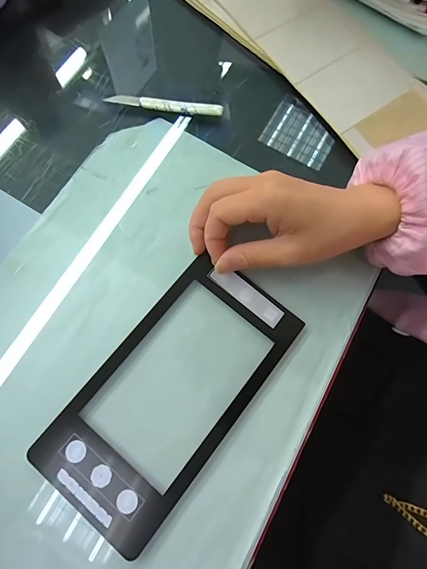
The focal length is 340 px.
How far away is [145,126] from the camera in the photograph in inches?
12.34

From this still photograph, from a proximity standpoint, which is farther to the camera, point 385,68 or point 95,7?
point 95,7

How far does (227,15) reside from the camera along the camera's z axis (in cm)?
33.9

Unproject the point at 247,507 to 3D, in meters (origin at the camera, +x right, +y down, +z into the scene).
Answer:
(0.023, 0.153, 0.243)

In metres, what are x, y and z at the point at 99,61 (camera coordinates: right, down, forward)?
(-0.442, -0.862, 1.262)

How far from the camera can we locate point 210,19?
34.4cm

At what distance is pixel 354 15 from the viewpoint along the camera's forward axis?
35.0cm

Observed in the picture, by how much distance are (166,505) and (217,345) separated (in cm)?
11.1

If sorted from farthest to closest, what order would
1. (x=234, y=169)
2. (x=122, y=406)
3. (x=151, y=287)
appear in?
(x=234, y=169)
(x=151, y=287)
(x=122, y=406)

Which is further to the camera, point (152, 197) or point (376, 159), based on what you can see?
point (152, 197)

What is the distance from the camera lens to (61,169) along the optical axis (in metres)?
0.299

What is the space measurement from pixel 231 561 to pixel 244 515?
0.090 ft

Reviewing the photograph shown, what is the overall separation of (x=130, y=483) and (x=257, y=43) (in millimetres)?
404

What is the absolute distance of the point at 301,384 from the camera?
0.266 metres

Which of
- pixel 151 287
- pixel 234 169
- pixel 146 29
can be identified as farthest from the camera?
pixel 146 29

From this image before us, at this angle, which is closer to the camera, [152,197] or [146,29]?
[152,197]

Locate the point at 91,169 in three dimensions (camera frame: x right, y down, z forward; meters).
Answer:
(-0.111, -0.105, 0.300)

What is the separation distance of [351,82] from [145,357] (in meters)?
0.326

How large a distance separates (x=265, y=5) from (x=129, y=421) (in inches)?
16.42

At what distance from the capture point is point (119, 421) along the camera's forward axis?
9.78 inches

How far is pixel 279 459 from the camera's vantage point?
0.253m

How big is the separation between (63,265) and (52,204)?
5.6 cm

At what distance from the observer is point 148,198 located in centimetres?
29.6
